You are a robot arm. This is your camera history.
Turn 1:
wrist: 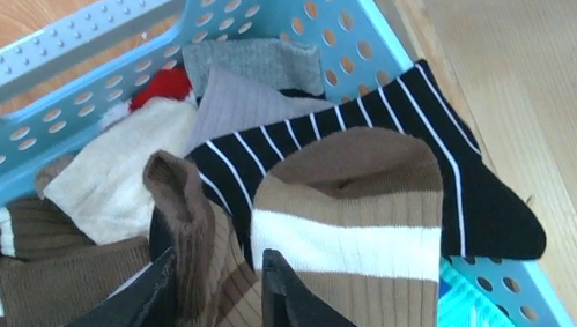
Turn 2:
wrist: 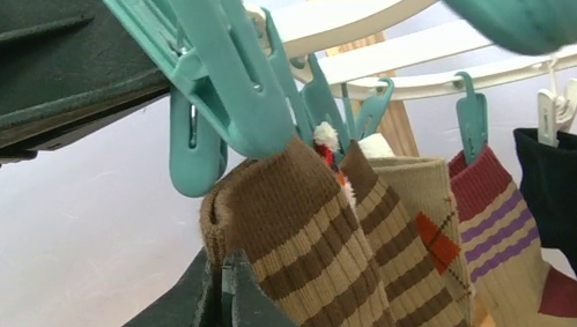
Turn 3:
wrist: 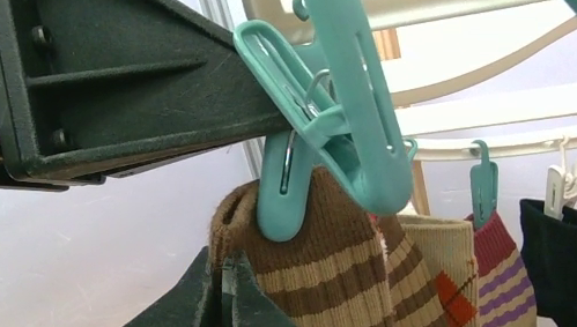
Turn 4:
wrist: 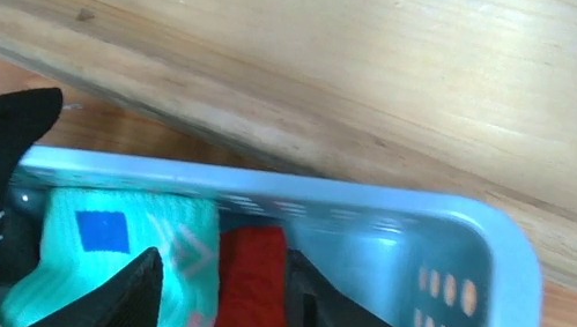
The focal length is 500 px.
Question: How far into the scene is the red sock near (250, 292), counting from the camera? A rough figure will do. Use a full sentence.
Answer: Measured from the camera, the red sock near (250, 292) is 18 cm away.

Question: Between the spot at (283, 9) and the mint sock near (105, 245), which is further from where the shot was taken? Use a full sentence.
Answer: Between the mint sock near (105, 245) and the spot at (283, 9), the greater distance from the camera belongs to the spot at (283, 9).

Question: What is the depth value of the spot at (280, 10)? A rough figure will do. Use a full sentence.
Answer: The spot at (280, 10) has a depth from the camera of 21 cm.

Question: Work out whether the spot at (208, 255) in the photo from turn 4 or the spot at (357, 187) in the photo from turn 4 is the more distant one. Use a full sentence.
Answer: Measured from the camera, the farther of the spot at (208, 255) in the photo from turn 4 and the spot at (357, 187) in the photo from turn 4 is the spot at (208, 255) in the photo from turn 4.

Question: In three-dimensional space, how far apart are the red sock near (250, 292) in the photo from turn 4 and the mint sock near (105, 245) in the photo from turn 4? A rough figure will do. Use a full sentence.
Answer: Taking depth into account, the red sock near (250, 292) in the photo from turn 4 and the mint sock near (105, 245) in the photo from turn 4 are 5 cm apart.

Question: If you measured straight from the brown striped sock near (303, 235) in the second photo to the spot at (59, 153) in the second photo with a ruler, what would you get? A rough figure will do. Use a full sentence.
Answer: A straight line from the brown striped sock near (303, 235) in the second photo to the spot at (59, 153) in the second photo would be 58 cm long.

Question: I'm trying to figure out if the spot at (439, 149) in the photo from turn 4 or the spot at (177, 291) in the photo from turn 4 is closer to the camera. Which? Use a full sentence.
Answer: The nearer to the camera, of the spot at (439, 149) in the photo from turn 4 and the spot at (177, 291) in the photo from turn 4, is the spot at (177, 291) in the photo from turn 4.

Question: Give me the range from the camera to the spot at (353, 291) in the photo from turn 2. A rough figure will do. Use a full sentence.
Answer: Relative to the camera, the spot at (353, 291) in the photo from turn 2 sits at a depth of 17 cm.

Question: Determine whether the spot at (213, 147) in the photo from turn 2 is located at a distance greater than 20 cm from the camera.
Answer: no

